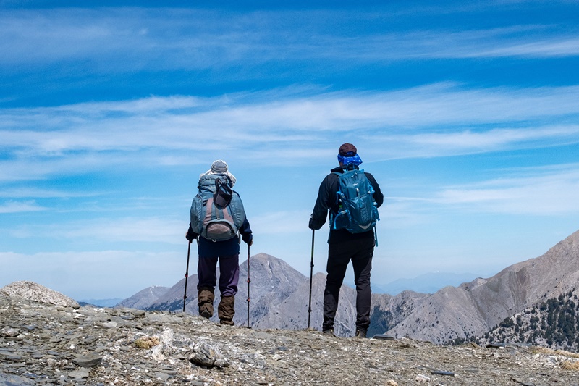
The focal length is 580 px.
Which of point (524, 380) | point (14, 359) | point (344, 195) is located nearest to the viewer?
point (14, 359)

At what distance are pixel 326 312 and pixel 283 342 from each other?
3.19 m

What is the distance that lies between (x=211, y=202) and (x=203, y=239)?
3.28ft

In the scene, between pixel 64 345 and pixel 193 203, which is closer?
pixel 64 345

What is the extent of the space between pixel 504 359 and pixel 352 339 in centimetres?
337

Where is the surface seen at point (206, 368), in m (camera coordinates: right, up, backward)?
(-1.25, -2.65, -8.66)

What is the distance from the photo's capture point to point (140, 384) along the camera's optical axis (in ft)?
25.6

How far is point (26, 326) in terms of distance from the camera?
31.0 ft

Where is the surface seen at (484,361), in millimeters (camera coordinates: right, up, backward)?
(4232, -3643, -12492)

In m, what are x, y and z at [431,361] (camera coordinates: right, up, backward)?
(2.94, -3.47, -11.88)

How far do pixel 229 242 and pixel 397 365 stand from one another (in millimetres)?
5268

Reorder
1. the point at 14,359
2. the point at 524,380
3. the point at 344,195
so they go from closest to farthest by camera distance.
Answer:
the point at 14,359, the point at 524,380, the point at 344,195

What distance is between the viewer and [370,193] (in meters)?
13.8

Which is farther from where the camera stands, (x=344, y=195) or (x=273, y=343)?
(x=344, y=195)

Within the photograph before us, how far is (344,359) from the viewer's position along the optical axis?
35.3 ft

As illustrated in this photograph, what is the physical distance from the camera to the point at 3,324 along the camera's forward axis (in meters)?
9.45

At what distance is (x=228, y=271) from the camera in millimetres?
14258

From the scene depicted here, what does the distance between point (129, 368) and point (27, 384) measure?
1.42 m

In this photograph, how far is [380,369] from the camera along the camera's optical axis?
1036 cm

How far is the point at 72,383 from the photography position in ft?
24.6

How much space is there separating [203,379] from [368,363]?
3.66 metres

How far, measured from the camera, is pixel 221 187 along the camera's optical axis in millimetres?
14102

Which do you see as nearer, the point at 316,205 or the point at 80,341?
the point at 80,341
